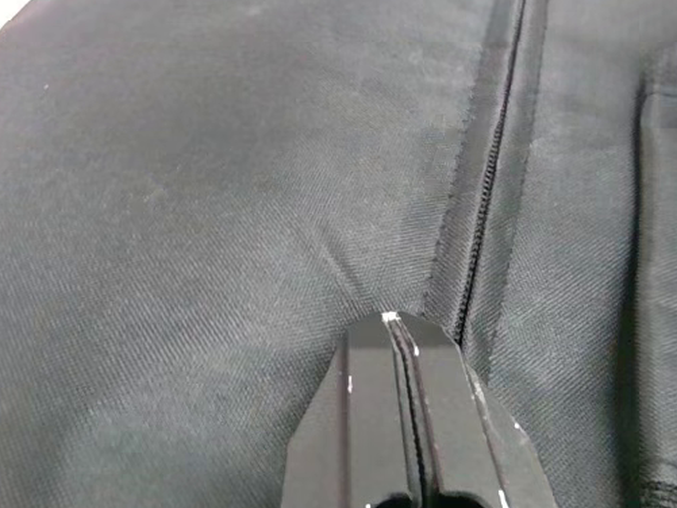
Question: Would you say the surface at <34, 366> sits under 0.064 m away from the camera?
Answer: no

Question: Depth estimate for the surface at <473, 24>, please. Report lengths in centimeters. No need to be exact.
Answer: The camera is 17 cm from the surface at <473, 24>.

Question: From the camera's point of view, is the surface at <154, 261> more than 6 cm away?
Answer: yes

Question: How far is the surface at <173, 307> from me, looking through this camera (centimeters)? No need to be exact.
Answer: 10 cm, roughly.

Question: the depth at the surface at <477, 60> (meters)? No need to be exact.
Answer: It's 0.16 m away.

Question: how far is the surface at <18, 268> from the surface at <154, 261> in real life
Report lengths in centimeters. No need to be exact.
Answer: The distance is about 3 cm.

